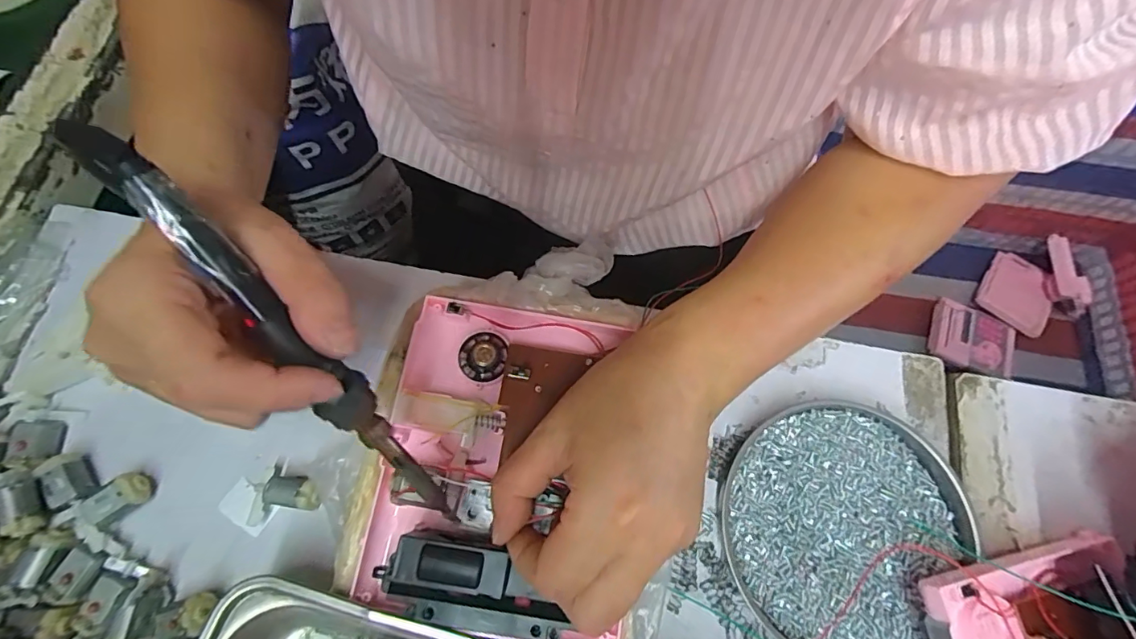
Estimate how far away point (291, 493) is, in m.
0.272
